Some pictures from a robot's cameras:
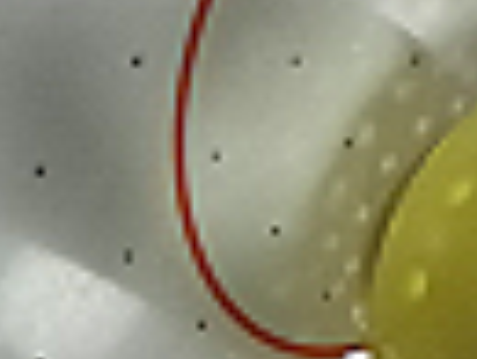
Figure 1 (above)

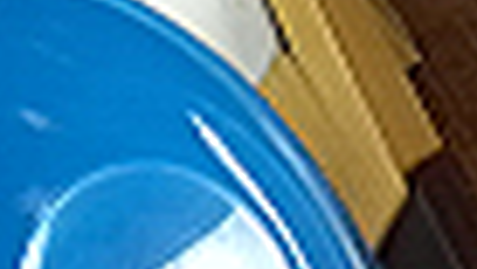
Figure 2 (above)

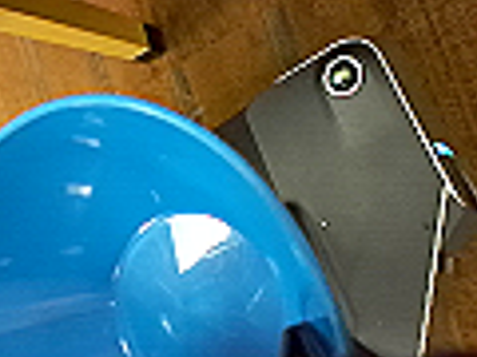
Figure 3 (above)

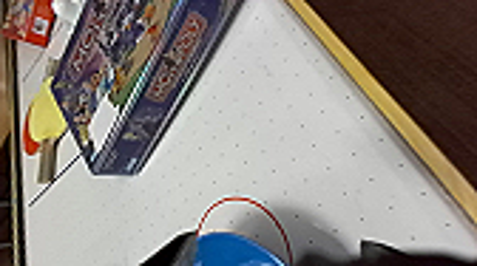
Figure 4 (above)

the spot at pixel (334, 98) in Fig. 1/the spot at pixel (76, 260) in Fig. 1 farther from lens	the spot at pixel (334, 98) in Fig. 1
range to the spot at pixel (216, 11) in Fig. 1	12.0 cm
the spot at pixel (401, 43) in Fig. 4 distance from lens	89.1 cm
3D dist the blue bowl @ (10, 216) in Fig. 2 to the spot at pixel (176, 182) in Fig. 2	5.4 cm
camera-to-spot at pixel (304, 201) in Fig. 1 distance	14.6 cm
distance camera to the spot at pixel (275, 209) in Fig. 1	14.1 cm
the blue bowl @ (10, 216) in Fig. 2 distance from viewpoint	17.7 cm
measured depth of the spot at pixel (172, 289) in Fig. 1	12.9 cm
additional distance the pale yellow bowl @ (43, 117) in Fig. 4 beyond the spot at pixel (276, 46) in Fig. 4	31.4 cm
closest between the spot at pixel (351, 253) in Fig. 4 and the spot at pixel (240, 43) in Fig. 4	the spot at pixel (351, 253) in Fig. 4
